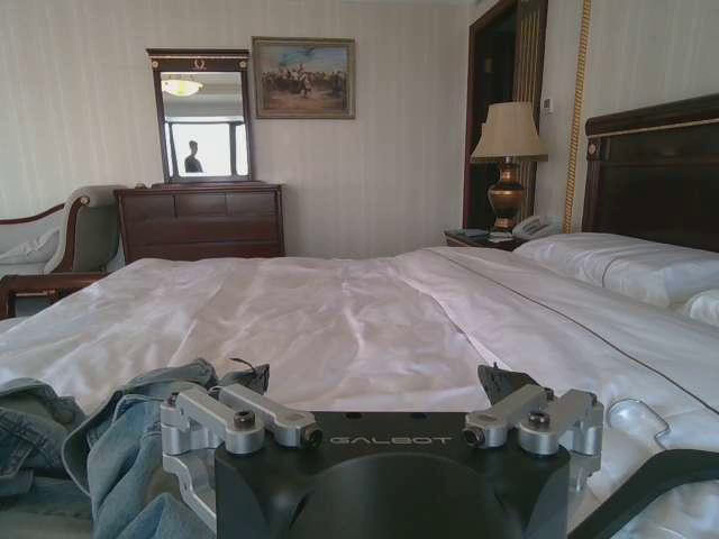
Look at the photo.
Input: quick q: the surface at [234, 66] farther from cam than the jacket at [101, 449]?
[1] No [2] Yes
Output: [2]
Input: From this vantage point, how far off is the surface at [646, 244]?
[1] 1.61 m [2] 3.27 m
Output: [1]
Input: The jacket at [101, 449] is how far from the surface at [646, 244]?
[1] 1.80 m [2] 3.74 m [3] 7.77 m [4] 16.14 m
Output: [1]
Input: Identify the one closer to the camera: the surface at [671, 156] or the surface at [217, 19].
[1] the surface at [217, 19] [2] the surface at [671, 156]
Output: [2]
